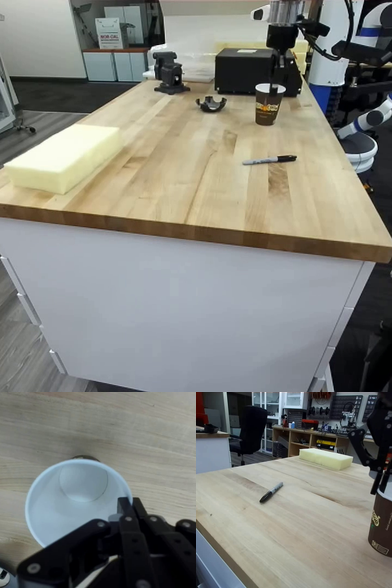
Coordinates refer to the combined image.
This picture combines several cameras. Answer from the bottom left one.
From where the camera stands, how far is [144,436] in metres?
0.244

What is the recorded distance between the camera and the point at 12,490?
270mm

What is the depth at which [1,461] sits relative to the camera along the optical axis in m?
0.255

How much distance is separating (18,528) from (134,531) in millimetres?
231

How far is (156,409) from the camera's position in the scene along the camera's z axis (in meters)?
0.232

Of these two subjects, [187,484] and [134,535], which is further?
[187,484]

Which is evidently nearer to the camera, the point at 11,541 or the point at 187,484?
the point at 187,484

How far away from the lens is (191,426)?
239mm

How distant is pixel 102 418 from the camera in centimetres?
23.6

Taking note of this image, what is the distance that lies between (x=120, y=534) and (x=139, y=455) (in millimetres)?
166

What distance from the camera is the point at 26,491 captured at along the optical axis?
27.1 centimetres

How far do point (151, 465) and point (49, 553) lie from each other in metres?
0.196

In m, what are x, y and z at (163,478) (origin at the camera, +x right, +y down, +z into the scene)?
(0.085, -0.015, 0.262)

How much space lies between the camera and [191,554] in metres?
0.089

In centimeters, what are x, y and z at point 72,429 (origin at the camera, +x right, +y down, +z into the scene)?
(-3.1, -7.3, 24.1)

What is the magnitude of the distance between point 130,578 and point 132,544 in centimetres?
2.5

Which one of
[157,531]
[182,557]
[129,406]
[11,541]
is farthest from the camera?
[11,541]
